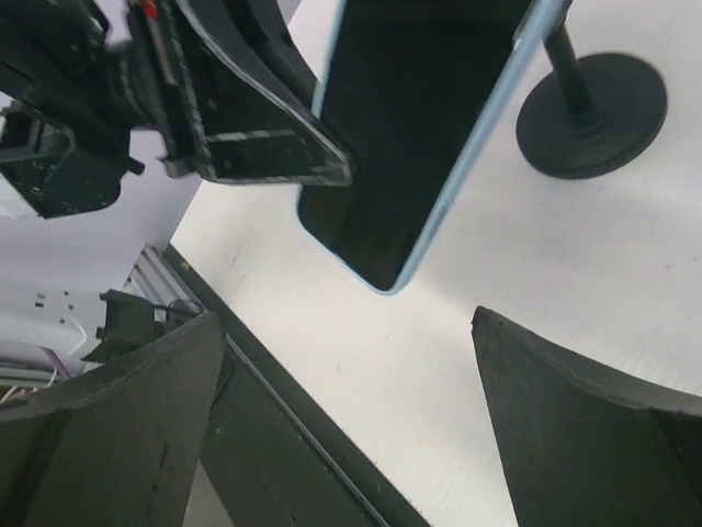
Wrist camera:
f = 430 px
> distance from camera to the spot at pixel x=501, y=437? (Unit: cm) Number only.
12.3
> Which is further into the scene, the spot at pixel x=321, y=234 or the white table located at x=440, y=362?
white table located at x=440, y=362
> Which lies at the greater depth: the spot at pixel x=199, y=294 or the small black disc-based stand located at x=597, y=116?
spot at pixel x=199, y=294
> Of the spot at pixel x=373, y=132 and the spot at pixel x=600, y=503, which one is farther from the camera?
spot at pixel x=373, y=132
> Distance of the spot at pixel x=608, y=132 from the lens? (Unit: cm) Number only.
33.0
